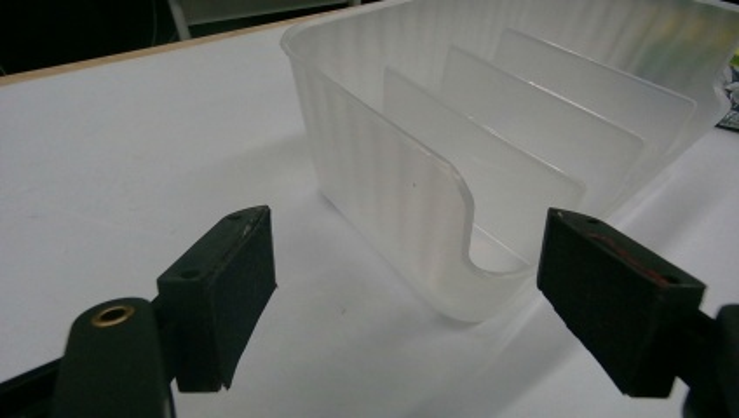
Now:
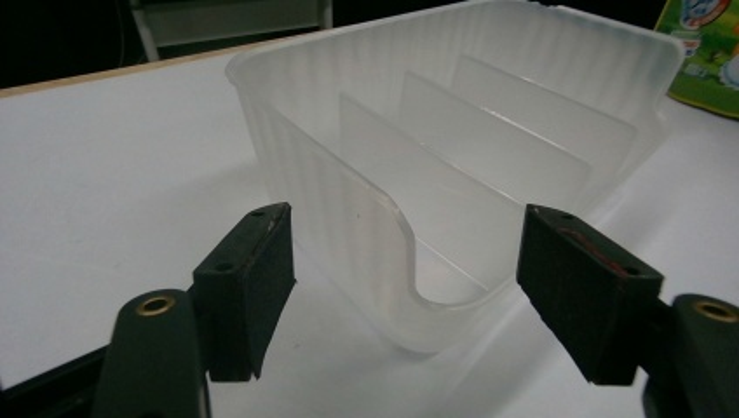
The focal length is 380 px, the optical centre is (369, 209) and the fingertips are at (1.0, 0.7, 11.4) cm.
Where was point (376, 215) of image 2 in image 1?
[434, 183]
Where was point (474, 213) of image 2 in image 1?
[522, 186]
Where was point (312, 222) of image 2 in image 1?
[362, 193]
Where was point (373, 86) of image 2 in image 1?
[417, 60]
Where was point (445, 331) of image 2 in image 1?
[492, 300]
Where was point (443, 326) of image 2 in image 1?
[491, 294]
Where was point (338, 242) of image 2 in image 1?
[388, 212]
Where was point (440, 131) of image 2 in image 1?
[483, 105]
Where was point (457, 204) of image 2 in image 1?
[504, 177]
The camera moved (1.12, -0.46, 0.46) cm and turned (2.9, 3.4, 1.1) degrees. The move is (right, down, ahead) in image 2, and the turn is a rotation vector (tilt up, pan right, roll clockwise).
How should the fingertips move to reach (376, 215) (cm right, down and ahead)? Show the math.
Match in image 1: (434, 183)
Lens distortion: small
With the camera's turn undone = (434, 183) rotated by (-2.9, -3.4, -1.1) degrees = (411, 201)
Parallax in x = 411 - 376 = 35 px
Pixels from centre = 411 - 369 = 42 px
Depth = (focal length · move right - pixels from centre · move ahead) / parallax = (380 · 1.12 - 42 · 0.46) / 35 = (425.6 - 19.32) / 35 = 406.28 / 35 = 11.6 cm
Right of the camera = (x - centre x) · depth / focal length = (376 - 369) · 11.6 / 380 = 0.2 cm
Down from the camera = (y - centre y) · depth / focal length = (215 - 209) · 11.6 / 380 = 0.2 cm
Offset = (right, down, depth) - fingertips = (0.2, 0.2, 11.6) - (1.0, 0.7, 11.4) = (-0.8, -0.5, 0.2) cm
Would closing now pinch that exact spot? yes
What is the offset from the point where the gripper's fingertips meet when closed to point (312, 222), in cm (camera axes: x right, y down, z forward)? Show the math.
Match in image 1: (362, 193)
Lens distortion: small
With the camera's turn undone = (362, 193) rotated by (-2.9, -3.4, -1.1) degrees = (339, 213)
Parallax in x = 339 - 312 = 27 px
Pixels from centre = 339 - 369 = -30 px
Depth = (focal length · move right - pixels from centre · move ahead) / parallax = (380 · 1.12 - (-30) · 0.46) / 27 = (425.6 - (-13.8)) / 27 = 439.4 / 27 = 16.3 cm
Right of the camera = (x - centre x) · depth / focal length = (312 - 369) · 16.3 / 380 = -2.4 cm
Down from the camera = (y - centre y) · depth / focal length = (222 - 209) · 16.3 / 380 = 0.6 cm
Offset = (right, down, depth) - fingertips = (-2.4, 0.6, 16.3) - (1.0, 0.7, 11.4) = (-3.4, -0.1, 4.9) cm
Would closing now pinch that exact spot? no
